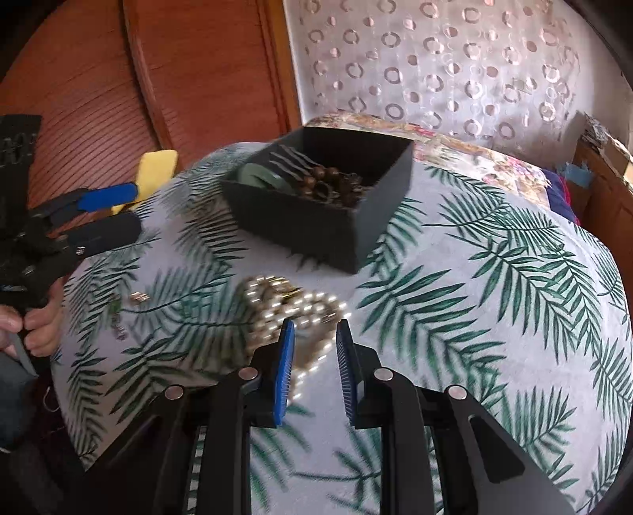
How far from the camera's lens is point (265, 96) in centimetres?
102.4

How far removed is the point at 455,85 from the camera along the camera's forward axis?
1201 mm

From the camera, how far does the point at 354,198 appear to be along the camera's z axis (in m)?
0.205

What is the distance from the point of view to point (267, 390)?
0.230ft

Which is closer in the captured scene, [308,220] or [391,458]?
[391,458]

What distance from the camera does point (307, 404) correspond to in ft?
0.387

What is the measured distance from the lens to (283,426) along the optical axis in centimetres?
11.1

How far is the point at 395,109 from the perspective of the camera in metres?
1.622

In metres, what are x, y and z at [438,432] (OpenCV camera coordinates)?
(0.038, 0.052, 0.056)

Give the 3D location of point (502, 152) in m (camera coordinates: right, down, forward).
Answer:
(1.488, -0.913, 1.344)

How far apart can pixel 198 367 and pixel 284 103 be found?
1428 millimetres

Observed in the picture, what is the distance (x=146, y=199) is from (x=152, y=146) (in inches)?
23.25

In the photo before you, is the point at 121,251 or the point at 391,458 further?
the point at 121,251

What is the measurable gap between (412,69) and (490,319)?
201.3 cm

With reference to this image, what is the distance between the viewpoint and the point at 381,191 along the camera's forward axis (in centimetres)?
15.1

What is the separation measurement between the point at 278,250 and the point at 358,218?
0.278ft

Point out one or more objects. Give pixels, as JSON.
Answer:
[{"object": "pearl necklace", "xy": [277, 301]}]
